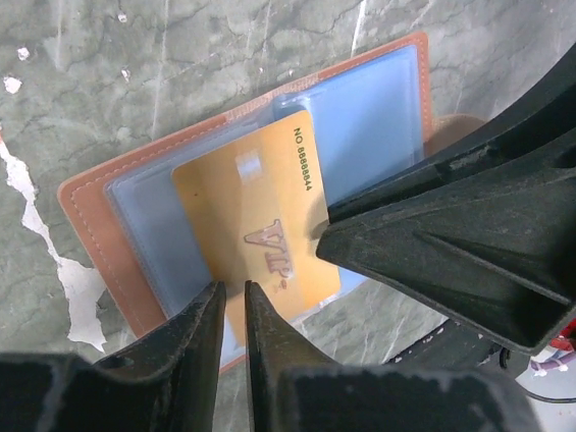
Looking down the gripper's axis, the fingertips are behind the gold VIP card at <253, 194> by 2.1 centimetres.
